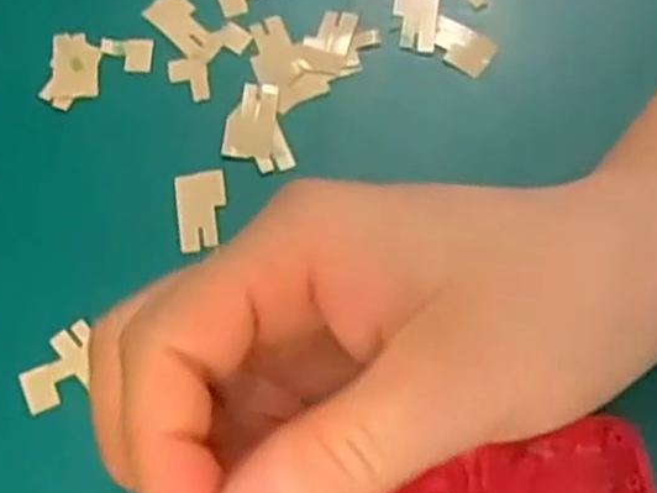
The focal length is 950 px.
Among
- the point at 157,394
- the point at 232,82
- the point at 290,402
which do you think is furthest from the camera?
the point at 232,82

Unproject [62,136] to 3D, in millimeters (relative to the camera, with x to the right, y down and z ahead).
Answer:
(-89, -37, 309)

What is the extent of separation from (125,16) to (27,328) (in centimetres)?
12.0

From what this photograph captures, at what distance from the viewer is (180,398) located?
0.167 metres

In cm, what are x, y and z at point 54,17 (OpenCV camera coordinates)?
(-9.7, -8.1, 32.9)

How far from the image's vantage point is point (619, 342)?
7.14 inches

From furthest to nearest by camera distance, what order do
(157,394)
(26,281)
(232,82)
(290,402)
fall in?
(232,82) → (26,281) → (290,402) → (157,394)

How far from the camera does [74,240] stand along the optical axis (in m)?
0.294

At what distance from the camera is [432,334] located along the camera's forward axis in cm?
17.1

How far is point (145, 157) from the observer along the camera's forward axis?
30.8 cm

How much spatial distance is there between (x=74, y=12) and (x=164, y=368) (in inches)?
8.02

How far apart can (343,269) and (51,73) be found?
18.8cm

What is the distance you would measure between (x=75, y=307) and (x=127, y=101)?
7.7 centimetres

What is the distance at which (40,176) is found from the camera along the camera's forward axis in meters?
0.301

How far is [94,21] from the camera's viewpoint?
331 mm

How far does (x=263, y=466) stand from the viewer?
163 millimetres

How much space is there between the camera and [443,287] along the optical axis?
0.572 feet

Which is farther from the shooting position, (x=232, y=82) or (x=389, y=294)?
(x=232, y=82)

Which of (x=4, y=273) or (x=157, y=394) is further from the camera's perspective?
(x=4, y=273)

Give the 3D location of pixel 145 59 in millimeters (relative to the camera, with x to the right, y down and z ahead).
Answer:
(-64, -65, 325)

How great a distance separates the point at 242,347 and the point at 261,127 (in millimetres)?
152

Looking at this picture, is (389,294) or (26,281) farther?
(26,281)

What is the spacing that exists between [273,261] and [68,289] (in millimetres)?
134
